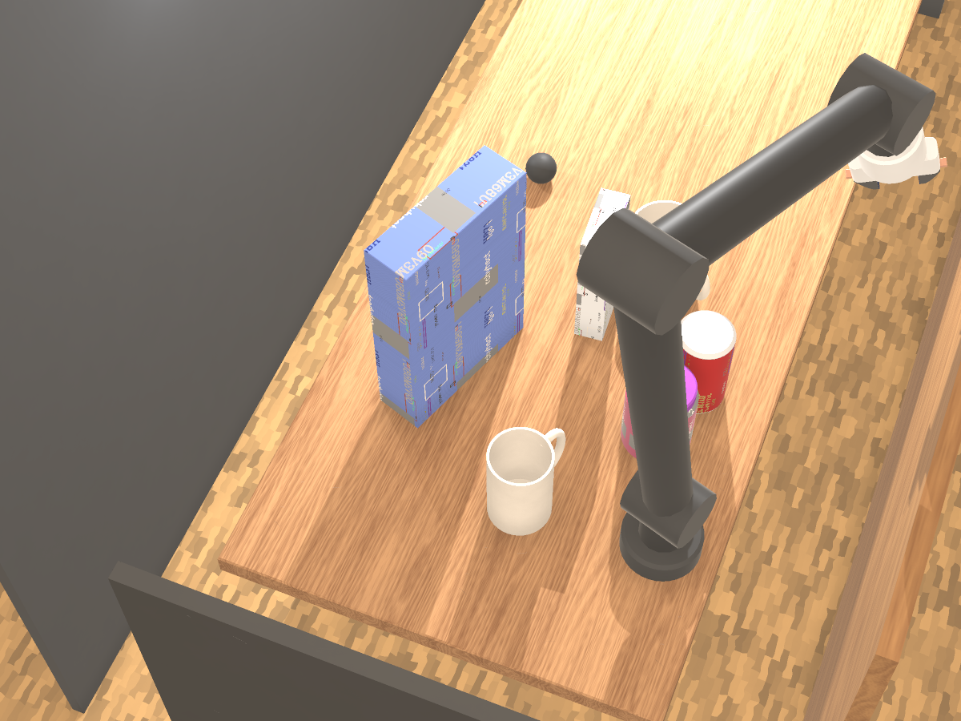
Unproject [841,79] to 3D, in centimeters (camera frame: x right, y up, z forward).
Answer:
(33.7, 26.2, 153.9)

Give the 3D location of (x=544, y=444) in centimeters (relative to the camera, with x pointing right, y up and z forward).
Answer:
(6.9, -9.0, 177.4)

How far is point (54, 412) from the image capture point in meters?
2.10

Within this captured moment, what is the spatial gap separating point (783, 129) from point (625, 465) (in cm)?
55.6

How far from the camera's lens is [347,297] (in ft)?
9.64

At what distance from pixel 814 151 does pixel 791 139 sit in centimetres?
2.2

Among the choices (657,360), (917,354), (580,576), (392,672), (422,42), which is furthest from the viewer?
(422,42)

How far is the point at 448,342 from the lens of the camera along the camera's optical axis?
6.013 ft

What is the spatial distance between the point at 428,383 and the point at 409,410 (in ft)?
0.16

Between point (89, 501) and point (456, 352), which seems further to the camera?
point (89, 501)

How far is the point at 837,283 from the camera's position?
9.671 feet

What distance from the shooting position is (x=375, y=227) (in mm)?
3028

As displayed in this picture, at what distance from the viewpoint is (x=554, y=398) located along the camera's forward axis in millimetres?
1925

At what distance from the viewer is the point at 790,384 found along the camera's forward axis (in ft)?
9.28

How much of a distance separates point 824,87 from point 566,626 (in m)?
0.86

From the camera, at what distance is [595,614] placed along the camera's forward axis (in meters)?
1.77

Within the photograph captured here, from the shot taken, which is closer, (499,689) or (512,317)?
(512,317)

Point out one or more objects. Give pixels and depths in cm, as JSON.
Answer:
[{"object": "ball", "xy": [540, 167], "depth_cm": 207.4}, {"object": "mug", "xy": [521, 465], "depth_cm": 183.7}]
